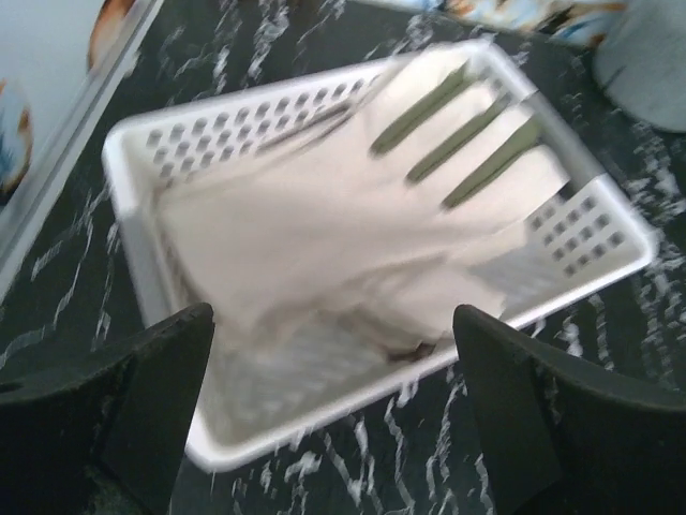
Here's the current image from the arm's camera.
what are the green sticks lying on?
They're lying on the off-white cloth-like item.

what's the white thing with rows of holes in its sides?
It's a plastic basket.

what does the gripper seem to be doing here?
Possibly picking from or placing into the basket.

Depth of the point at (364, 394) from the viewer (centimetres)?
23.0 cm

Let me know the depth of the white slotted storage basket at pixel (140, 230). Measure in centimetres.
25.1 cm

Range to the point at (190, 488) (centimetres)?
25.3 cm

